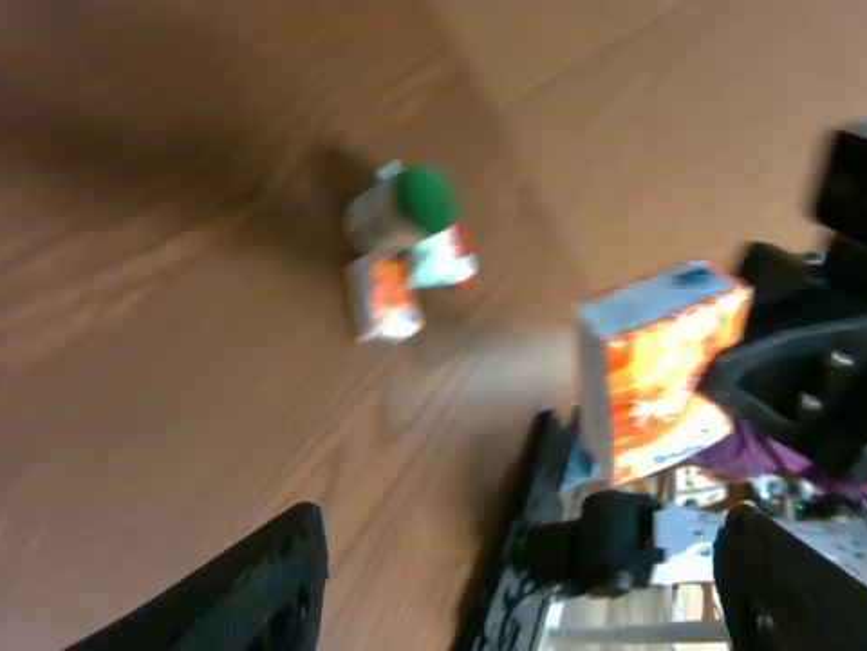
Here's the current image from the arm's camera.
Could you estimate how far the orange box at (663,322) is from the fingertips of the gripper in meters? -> It measures 0.099 m.
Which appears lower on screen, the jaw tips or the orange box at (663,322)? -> In the image, the jaw tips appear lower than the orange box at (663,322).
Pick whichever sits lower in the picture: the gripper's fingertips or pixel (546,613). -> Pixel (546,613) is lower in the picture.
